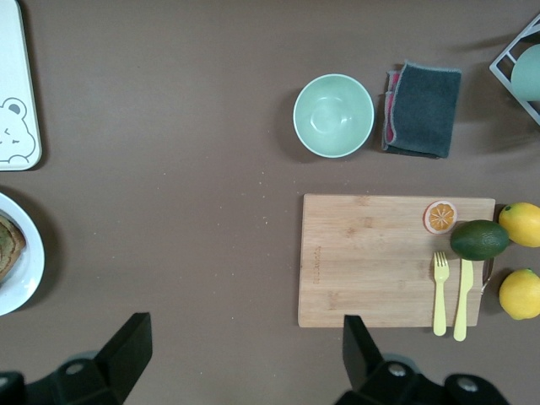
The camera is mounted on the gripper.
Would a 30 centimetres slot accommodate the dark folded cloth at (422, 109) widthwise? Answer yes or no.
yes
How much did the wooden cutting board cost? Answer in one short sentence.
I can't tell the cutting board's price from the photo.
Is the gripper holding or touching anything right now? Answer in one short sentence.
No, the black grippers at the bottom of the photo don't appear to be holding or touching anything.
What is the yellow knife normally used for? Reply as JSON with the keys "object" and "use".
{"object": "yellow knife", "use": "cutting or spreading food"}
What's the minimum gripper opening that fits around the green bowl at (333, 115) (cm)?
It measures about 12.1 centimetres.
